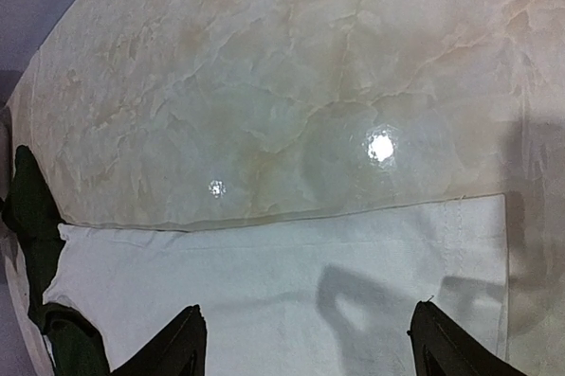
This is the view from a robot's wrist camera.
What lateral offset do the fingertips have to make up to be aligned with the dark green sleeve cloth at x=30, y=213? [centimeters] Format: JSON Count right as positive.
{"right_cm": -35}
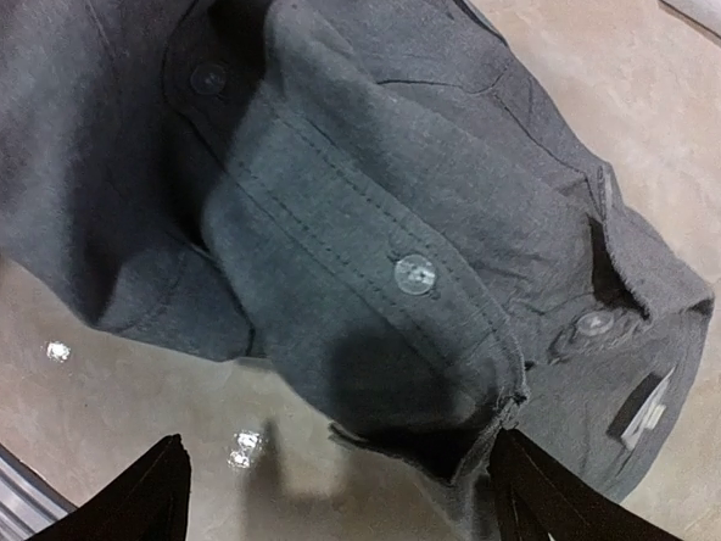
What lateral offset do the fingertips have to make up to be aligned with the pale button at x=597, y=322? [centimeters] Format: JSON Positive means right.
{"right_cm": 11}
